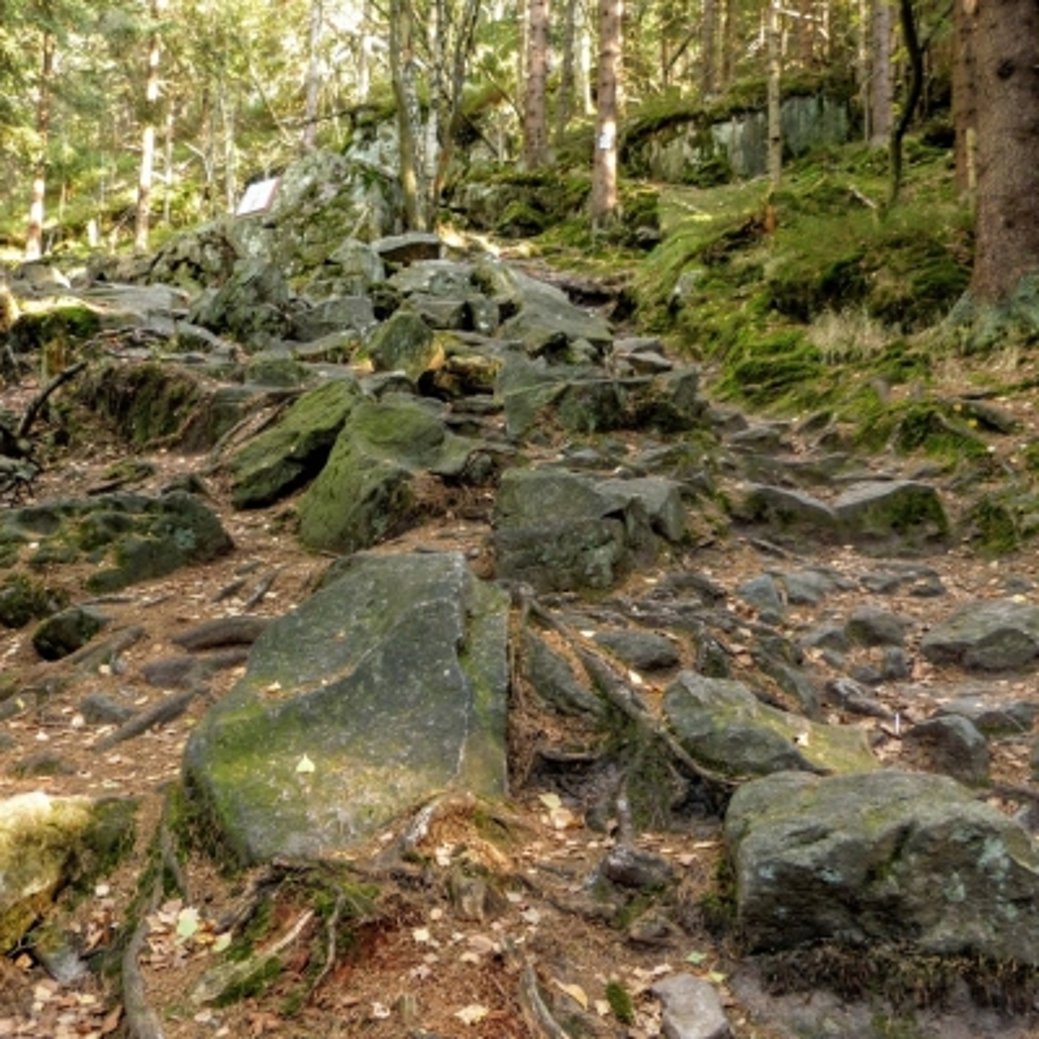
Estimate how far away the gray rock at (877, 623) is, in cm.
622.7
